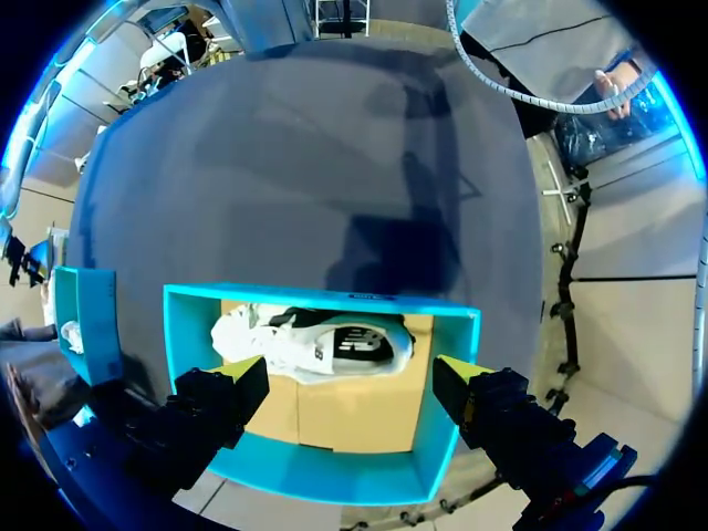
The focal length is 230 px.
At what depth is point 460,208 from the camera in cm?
35.6

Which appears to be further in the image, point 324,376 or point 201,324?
point 201,324

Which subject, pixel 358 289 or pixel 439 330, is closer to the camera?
pixel 439 330

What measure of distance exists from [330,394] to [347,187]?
0.341m

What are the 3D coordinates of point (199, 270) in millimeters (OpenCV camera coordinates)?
(-285, 0, 370)

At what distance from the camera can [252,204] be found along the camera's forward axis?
370 mm

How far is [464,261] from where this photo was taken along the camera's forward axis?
0.352 m

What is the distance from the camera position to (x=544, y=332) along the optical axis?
3.537ft

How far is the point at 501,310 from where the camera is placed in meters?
0.346

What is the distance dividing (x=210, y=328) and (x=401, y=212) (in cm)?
36.4

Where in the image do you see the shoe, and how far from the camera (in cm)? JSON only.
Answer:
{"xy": [315, 346], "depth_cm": 25.1}

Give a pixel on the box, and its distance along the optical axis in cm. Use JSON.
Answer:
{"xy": [333, 470], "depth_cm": 27.9}

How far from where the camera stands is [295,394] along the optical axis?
349 millimetres

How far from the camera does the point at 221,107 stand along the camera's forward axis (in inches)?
15.20

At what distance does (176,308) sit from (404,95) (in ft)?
1.777

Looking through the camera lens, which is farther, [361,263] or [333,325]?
[361,263]

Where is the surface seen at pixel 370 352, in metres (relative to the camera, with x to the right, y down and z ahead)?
(0.024, 0.110, 0.303)

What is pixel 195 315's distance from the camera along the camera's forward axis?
0.286 metres

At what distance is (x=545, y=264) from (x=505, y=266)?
1.203 meters
